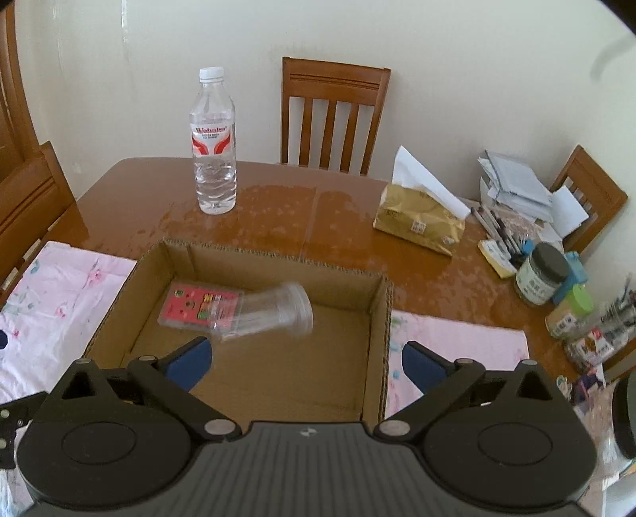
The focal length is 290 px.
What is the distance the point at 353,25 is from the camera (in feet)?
2.479

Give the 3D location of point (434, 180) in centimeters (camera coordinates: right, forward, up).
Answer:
(16.2, 34.3, 11.9)

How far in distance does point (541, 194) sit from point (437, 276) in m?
0.874

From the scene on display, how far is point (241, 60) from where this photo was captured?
35.41 inches

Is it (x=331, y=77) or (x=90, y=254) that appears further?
(x=331, y=77)

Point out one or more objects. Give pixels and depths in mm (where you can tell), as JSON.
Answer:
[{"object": "cardboard box", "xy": [380, 338], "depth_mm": 253}, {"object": "pink card pack", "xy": [199, 306], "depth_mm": 299}, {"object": "clear plastic jar", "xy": [270, 312]}]

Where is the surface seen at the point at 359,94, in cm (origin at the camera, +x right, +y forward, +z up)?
(18.6, 90.9, 63.9)

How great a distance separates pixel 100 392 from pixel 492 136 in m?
1.361

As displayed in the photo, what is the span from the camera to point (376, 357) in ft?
0.811

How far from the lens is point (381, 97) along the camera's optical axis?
906 millimetres

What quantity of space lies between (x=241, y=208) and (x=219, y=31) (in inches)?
36.09

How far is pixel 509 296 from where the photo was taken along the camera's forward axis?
0.371 metres

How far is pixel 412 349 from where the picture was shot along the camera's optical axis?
0.117 meters

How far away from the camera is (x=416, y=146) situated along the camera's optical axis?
1.078 m

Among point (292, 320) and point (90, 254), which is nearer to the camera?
point (292, 320)

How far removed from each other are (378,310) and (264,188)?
31.2 centimetres

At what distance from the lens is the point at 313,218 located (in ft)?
1.469

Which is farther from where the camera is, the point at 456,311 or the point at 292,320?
the point at 456,311
